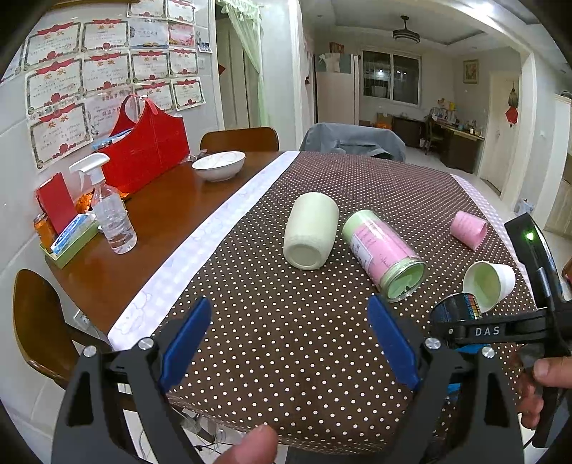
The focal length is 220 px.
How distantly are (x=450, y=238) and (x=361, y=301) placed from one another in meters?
0.262

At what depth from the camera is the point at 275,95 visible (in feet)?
6.564

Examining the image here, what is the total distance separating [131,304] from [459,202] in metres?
0.777

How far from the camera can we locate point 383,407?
0.151 metres

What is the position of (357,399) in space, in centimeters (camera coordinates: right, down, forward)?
(6.8, 15.5, 16.2)

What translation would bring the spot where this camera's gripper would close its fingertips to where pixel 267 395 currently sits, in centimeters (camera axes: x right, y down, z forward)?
(-1.8, 11.8, 4.3)

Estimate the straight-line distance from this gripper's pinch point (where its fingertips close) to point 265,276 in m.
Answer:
0.181

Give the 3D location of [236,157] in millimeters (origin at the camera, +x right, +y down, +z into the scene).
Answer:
(-163, -260, 658)

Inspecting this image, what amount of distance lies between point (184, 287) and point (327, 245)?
0.699 feet

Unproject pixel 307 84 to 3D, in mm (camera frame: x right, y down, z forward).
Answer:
(269, -2038, 2386)

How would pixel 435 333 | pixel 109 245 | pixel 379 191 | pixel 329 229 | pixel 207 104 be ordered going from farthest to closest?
pixel 207 104, pixel 379 191, pixel 109 245, pixel 329 229, pixel 435 333

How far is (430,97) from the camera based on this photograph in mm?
3339

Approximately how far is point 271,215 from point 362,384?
1.131 ft

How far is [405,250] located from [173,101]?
50.36 inches

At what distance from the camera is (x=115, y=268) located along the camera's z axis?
328mm

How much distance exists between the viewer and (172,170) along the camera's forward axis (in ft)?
2.559

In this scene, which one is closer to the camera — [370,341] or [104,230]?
[370,341]

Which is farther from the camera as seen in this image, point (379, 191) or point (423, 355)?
point (379, 191)

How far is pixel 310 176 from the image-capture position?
1.956ft

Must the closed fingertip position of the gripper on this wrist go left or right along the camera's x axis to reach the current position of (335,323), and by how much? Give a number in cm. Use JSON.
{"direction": "right", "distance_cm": 5.6}

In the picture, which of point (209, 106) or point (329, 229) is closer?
point (329, 229)

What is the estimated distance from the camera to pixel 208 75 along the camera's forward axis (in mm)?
1116

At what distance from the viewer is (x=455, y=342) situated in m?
0.137

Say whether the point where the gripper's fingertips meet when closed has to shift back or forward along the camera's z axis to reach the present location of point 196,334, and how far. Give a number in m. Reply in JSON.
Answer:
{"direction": "back", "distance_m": 0.039}

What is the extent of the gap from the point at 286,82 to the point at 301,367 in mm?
2474

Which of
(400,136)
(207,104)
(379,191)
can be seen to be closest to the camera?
(379,191)

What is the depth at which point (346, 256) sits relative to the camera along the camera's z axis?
1.091ft
